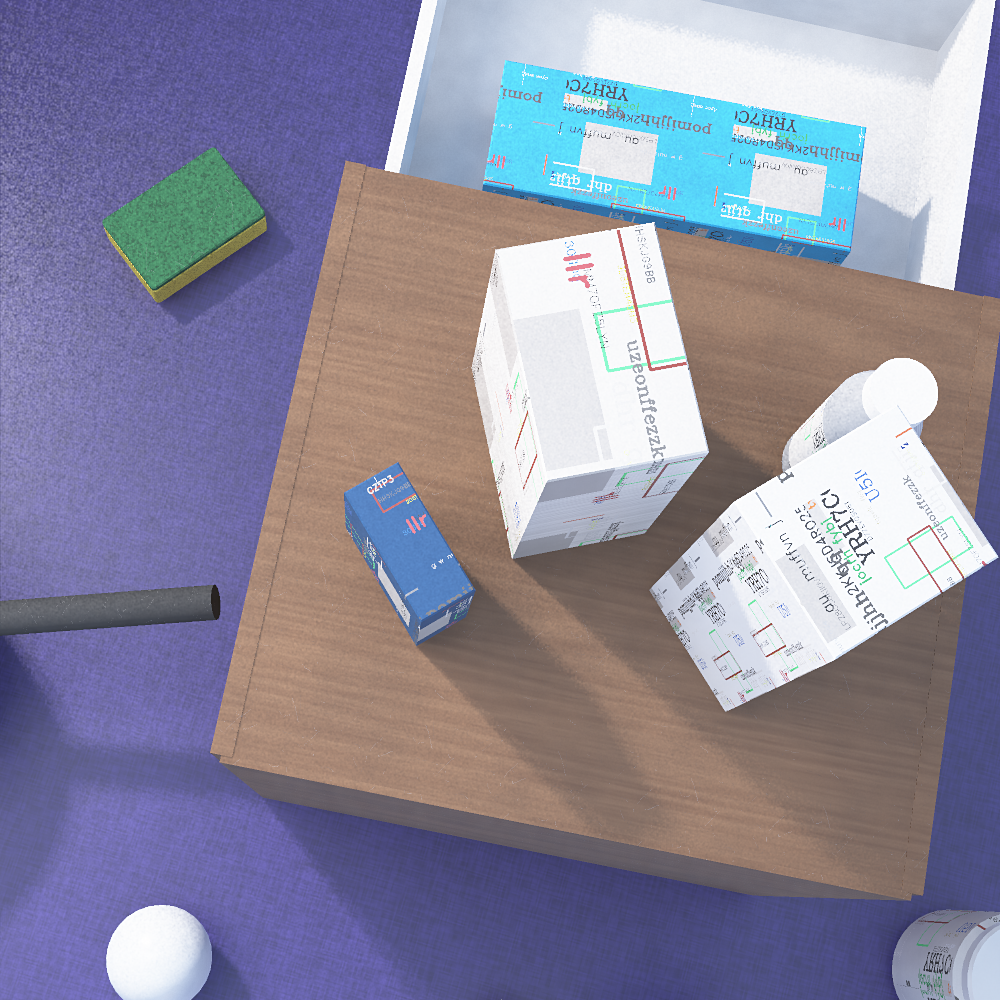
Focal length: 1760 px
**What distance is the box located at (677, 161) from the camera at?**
38.2 in

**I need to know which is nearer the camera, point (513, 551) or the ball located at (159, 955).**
point (513, 551)

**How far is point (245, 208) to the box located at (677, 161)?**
15.4 in

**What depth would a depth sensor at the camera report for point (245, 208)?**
49.0 in

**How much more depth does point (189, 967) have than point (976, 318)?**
7.4 in

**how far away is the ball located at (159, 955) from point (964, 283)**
29.2 in

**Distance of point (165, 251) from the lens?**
48.6 in

